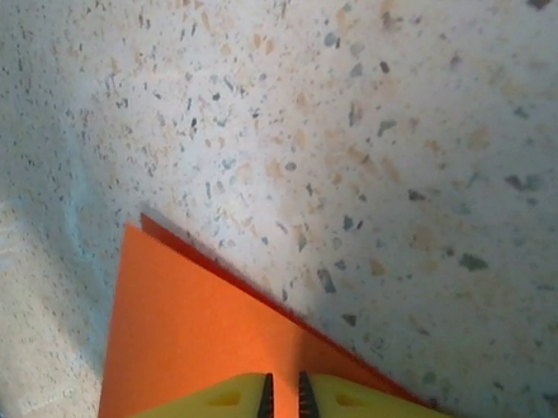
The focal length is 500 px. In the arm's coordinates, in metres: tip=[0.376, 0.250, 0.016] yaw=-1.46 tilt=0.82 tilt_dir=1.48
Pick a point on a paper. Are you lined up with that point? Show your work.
Paper: pixel (189, 322)
Going straight down, the gripper lands at: (309, 382)
Error right in the picture ≈ -0.043 m
Error up in the picture ≈ -0.003 m
Picture right, in the arm's axes = (cos(yaw), sin(yaw)) = (cos(-1.46), sin(-1.46)) = (0.111, -0.994)
Picture up, in the arm's axes = (-sin(yaw), cos(yaw)) = (0.994, 0.111)
Move = error right · picture right + error up · picture up = -0.043 · (0.111, -0.994) + (-0.003) · (0.994, 0.111) = (-0.008, 0.042) m
New position = tip + move = (0.376, 0.250) + (-0.008, 0.042) = (0.368, 0.292) m
Distance to move = √((-0.008)² + 0.042²) = 0.043 m
Lined up (within 0.02 m)? 0.043 ≥ 0.02, so no
